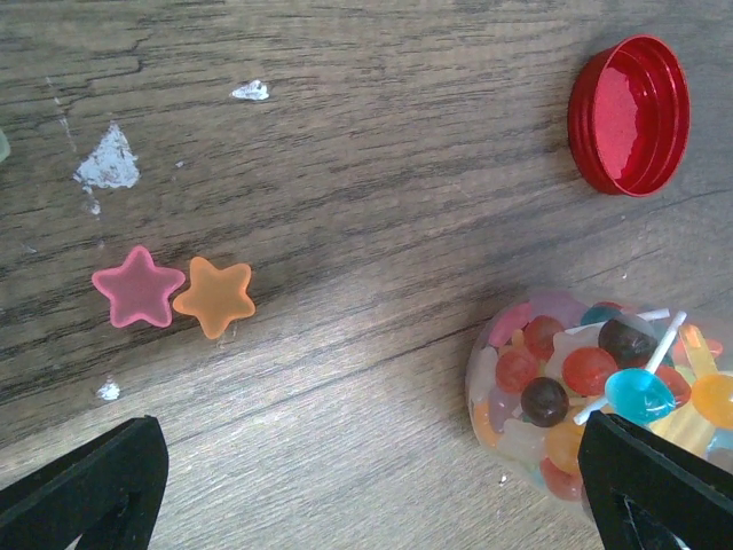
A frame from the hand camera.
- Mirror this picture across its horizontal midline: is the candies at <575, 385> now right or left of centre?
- Right
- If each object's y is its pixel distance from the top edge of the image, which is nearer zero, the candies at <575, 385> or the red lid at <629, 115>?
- The red lid
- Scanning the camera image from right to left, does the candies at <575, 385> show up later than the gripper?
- No
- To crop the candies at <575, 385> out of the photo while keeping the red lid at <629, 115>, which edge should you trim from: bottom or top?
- Bottom
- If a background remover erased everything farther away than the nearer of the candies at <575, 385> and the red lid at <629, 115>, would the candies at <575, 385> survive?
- Yes
